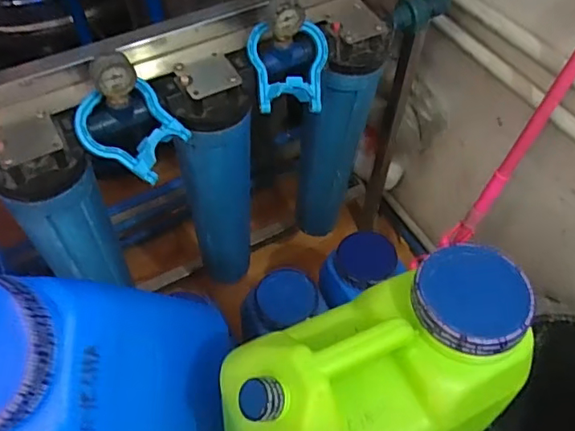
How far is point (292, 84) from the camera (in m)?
0.75
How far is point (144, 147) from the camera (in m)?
0.69
